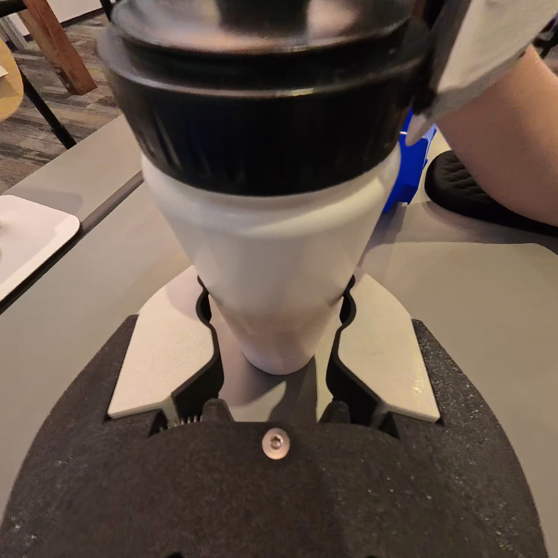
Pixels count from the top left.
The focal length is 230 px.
the depth at the point at (93, 213)? Answer in cm. Format: JSON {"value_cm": 31.5}
If I'm looking through this camera, how far away is the point at (360, 398)? Answer in cm. Format: JSON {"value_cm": 6.6}
Would you say the point at (232, 24) lies more than 2 cm from where the camera is? Format: JSON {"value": true}
From where the camera sits, does the point at (515, 389) lie nearer than the point at (376, 365)? Format: JSON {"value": false}
Is the point at (231, 347) located more distant from the camera compared to the point at (178, 185)? Format: JSON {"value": true}
If you measured straight from the point at (376, 365) to the point at (178, 185) with a ruler, what would you get? Answer in cm. Format: JSON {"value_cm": 7.3}
If you stretched a string from the point at (231, 347) straight to the point at (232, 24), how long would it be? Answer in cm. Format: JSON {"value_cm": 21.1}
